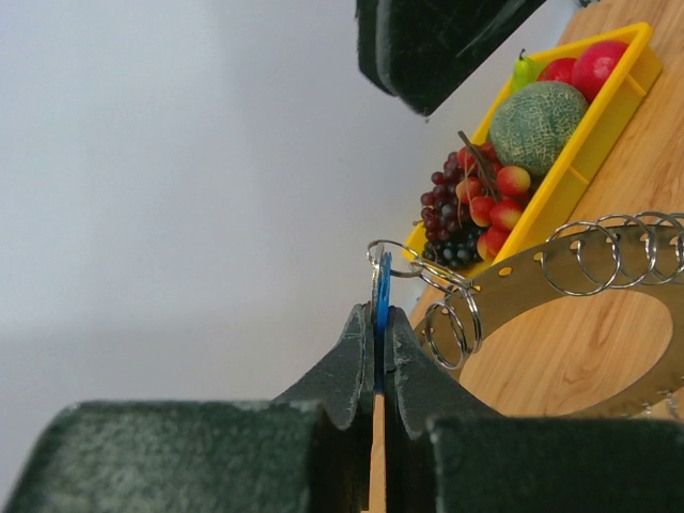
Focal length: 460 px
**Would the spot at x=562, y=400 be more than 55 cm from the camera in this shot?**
no

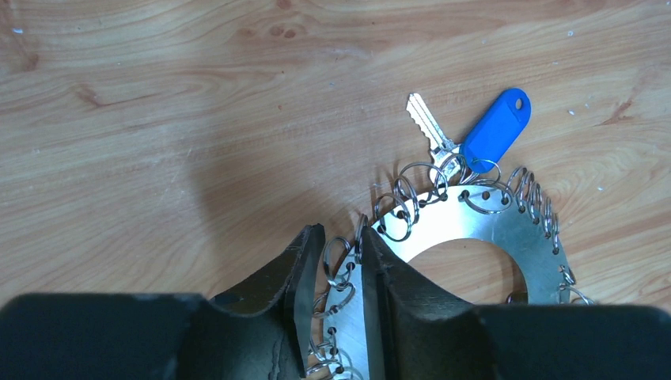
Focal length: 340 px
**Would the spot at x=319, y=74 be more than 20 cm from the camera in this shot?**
no

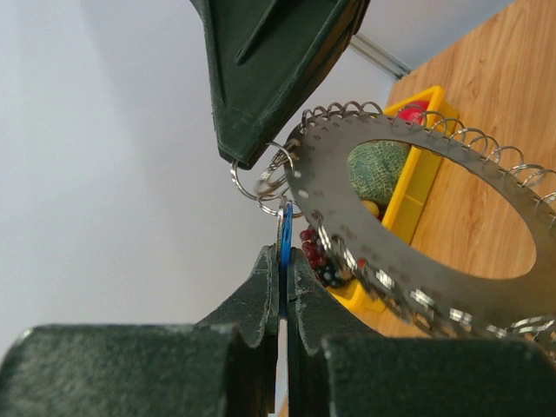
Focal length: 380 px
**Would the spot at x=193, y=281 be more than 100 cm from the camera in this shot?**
no

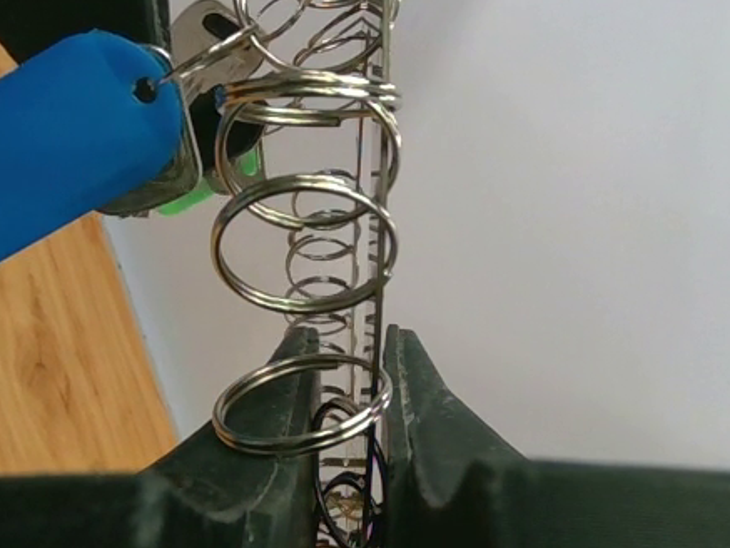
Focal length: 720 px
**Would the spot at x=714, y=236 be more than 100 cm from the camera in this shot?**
no

